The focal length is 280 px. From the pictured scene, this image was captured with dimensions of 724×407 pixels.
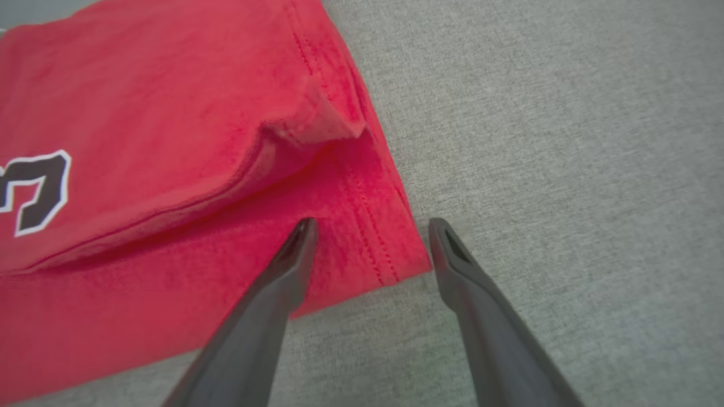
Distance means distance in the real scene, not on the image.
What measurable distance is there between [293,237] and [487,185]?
0.078 meters

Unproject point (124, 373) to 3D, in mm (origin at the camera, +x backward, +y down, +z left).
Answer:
(-99, 63, 88)

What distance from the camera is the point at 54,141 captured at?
13.4 centimetres

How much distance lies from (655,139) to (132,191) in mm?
229

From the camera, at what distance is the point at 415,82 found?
0.131 metres

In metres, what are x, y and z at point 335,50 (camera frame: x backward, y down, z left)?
(-0.130, -0.072, 0.012)

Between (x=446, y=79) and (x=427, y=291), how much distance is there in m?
0.096

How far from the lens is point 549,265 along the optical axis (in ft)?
0.333

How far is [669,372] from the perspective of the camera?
0.089m

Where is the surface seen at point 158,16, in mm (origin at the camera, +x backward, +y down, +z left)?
(-159, -111, 120)

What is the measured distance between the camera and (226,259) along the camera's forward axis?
0.109 m

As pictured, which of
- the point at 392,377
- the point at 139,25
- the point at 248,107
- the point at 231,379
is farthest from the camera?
the point at 139,25

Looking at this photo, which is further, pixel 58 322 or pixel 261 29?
pixel 261 29

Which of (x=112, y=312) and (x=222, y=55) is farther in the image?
(x=222, y=55)

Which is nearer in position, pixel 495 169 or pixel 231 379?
pixel 231 379

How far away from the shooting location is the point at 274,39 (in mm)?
139

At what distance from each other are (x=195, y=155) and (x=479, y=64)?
0.138 metres

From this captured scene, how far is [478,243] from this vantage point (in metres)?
0.105

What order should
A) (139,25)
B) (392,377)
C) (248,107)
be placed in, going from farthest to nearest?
(139,25) → (248,107) → (392,377)

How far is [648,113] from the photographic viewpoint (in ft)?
0.389

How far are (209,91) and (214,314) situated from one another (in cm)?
10.3

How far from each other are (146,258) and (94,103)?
9.5 cm

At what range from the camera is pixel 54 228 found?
118 mm
